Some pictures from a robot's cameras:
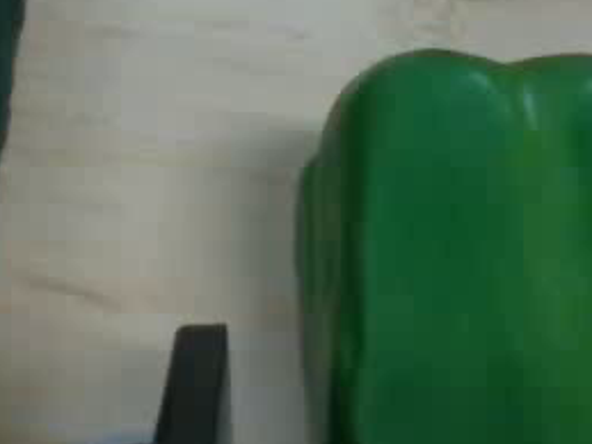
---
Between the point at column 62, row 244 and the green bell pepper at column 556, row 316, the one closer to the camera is the green bell pepper at column 556, row 316.
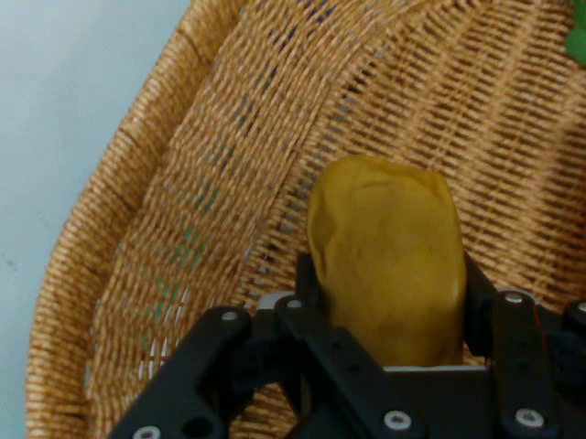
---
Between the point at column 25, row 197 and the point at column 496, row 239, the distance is 220 millimeters.
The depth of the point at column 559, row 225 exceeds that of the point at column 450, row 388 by 124 millimeters.
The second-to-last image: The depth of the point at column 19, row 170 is 244 millimeters.
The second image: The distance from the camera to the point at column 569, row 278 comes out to 231 millimeters.
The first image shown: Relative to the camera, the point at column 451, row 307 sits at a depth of 182 millimeters.
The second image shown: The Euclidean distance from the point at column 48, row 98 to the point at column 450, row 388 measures 244 millimeters.
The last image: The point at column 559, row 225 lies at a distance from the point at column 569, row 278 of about 23 millimeters.
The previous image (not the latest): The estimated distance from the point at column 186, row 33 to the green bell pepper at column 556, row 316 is 98 millimeters.
